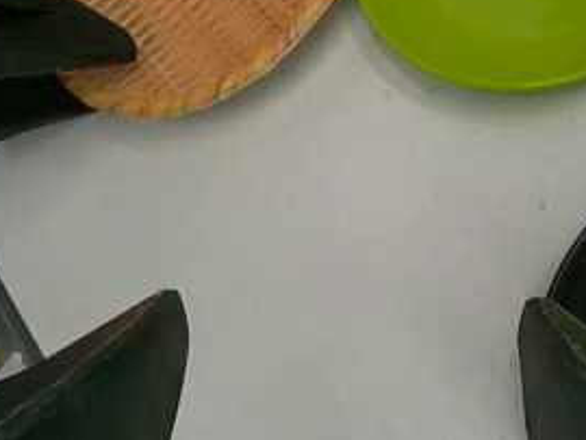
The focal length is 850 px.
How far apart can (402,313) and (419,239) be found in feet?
0.094

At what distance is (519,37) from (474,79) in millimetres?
24

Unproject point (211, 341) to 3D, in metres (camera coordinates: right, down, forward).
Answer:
(-0.032, 0.049, 0.351)

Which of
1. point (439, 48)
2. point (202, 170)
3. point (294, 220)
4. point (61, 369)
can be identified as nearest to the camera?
point (61, 369)

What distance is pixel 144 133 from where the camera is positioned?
39.8 centimetres

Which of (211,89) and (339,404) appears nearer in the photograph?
(339,404)

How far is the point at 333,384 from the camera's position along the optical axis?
1.051ft

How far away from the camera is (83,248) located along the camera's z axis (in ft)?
1.302

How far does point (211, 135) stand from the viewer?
0.380 metres

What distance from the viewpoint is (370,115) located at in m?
0.345

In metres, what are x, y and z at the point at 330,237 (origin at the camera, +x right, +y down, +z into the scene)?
(0.016, 0.007, 0.338)

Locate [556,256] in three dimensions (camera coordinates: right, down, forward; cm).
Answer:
(9.3, 1.3, 29.3)

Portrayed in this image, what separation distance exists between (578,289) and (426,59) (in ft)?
0.354

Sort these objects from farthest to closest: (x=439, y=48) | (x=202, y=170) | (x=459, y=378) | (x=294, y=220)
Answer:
(x=202, y=170) → (x=294, y=220) → (x=439, y=48) → (x=459, y=378)

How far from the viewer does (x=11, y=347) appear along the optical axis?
401mm

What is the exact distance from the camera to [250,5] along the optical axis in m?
0.372

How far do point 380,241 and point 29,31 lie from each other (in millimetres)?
164

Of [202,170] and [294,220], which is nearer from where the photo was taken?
[294,220]

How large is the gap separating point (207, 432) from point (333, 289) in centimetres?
7.6

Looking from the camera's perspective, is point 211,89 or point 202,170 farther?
point 202,170

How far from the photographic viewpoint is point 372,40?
354 mm

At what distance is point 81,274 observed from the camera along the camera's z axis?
39.3 cm

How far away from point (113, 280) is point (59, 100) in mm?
87
